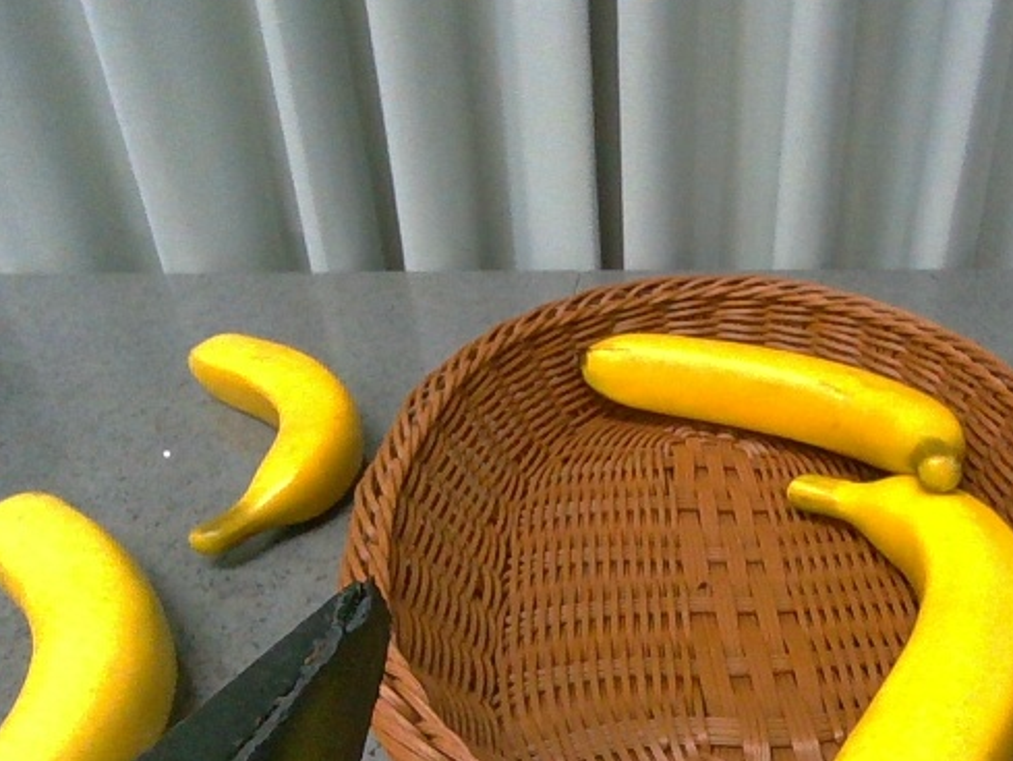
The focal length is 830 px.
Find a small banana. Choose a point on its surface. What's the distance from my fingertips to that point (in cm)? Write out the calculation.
Where the fingertips would meet: pixel (693, 595), depth ~ 10.0 cm
Small banana: pixel (842, 409), depth ~ 35.5 cm
Forward = object depth - fingertip depth = 35.5 - 10.0 = 25.5 cm
Right of the fingertips ~ 8.4 cm
Down from the fingertips ~ -2.3 cm
Total distance = sqrt(forward**2 + right**2 + down**2) = sqrt(25.5**2 + 8.4**2 + (-2.3)**2) = 26.9 cm
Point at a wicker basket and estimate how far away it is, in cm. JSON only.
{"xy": [639, 654], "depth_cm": 28.6}
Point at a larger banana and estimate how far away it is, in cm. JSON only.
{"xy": [92, 706], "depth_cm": 23.2}
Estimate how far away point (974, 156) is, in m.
0.60
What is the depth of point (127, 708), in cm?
23.9
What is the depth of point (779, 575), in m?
0.32
